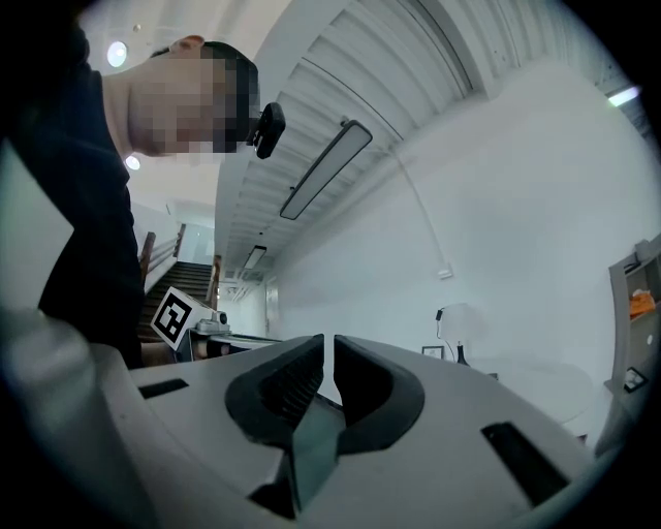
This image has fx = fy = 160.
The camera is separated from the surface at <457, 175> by 72.5 centimeters.
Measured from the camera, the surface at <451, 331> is 57.6 centimeters away.
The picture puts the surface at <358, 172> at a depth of 147.3 centimeters.
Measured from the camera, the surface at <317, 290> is 171.6 centimeters away.
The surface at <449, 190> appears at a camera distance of 76.4 centimeters.
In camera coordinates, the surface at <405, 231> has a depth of 100.2 centimeters.
